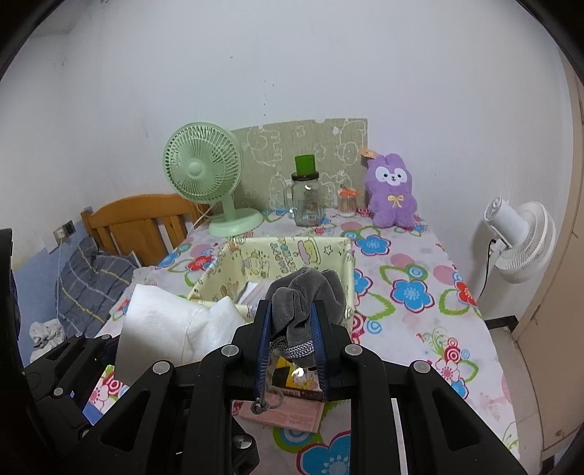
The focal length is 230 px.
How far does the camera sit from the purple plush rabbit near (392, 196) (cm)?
53.1 centimetres

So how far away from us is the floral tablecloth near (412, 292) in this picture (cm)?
34.8 centimetres

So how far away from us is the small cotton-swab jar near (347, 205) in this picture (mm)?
623 millimetres

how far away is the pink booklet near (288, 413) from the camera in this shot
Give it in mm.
203 millimetres

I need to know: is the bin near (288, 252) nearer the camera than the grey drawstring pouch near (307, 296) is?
No

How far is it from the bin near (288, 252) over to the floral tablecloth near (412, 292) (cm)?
22.9 centimetres

